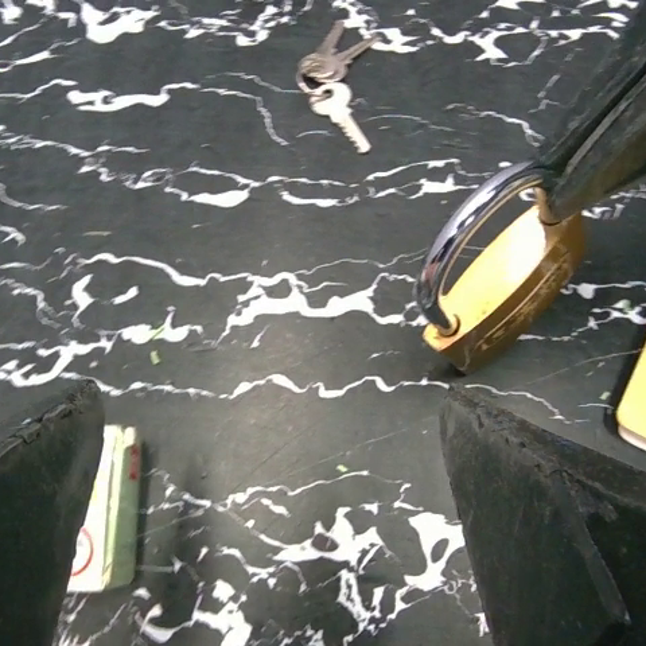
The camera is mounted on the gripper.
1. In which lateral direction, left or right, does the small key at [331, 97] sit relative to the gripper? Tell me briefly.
With respect to the fingers, the small key at [331, 97] is located on the right.
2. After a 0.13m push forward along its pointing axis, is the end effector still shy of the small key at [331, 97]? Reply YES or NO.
YES.
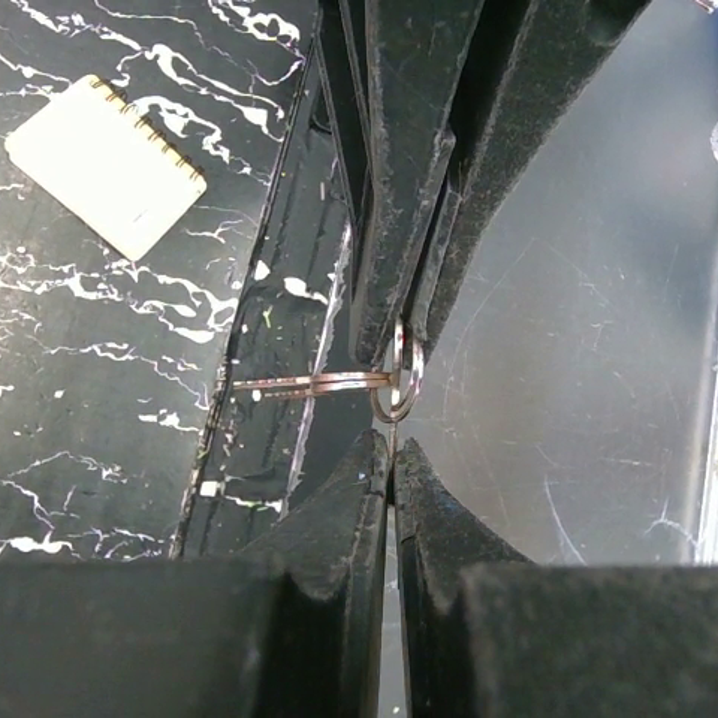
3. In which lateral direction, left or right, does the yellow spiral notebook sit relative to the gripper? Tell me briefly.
With respect to the fingers, the yellow spiral notebook is located on the left.
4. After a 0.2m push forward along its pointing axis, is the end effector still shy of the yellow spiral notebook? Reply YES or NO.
YES.
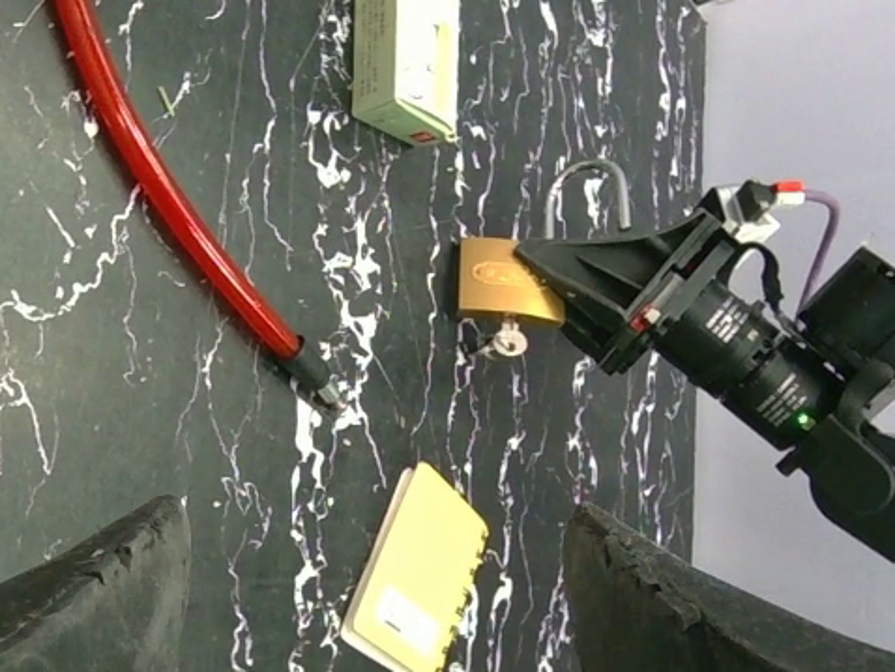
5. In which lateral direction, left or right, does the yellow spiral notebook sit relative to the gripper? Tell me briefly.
With respect to the fingers, the yellow spiral notebook is located on the right.
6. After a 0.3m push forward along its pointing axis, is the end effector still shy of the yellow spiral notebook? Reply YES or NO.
NO.
